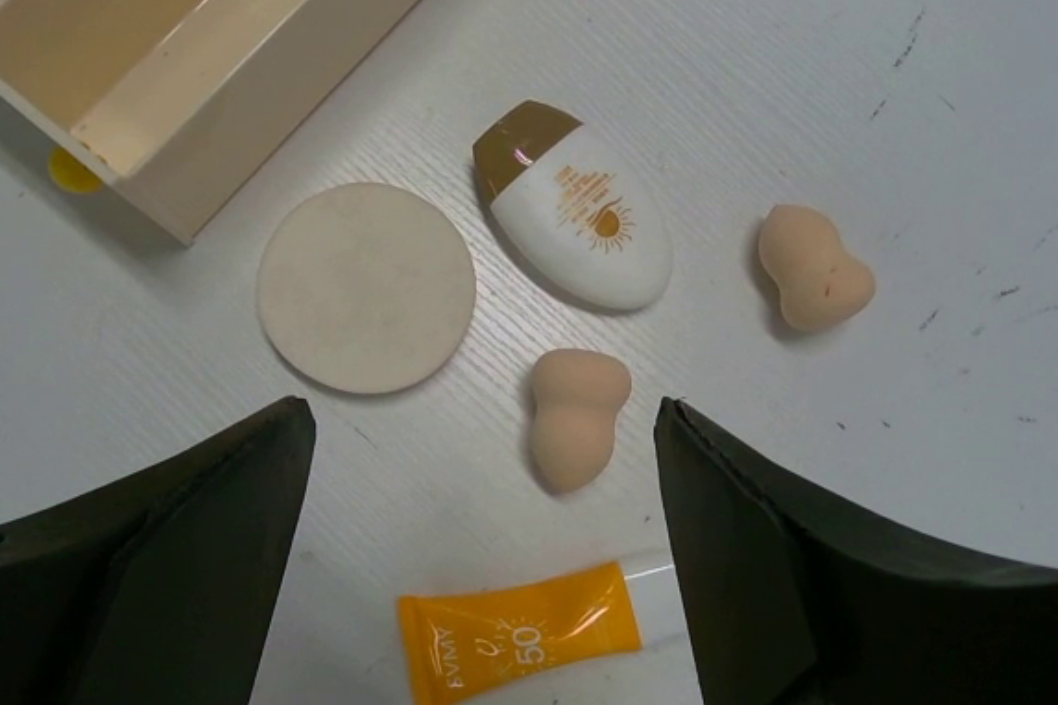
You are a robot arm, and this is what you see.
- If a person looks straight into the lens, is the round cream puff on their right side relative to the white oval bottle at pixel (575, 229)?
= yes
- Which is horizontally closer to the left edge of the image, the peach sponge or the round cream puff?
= the round cream puff
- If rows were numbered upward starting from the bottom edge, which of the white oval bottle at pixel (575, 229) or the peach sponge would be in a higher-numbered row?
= the white oval bottle
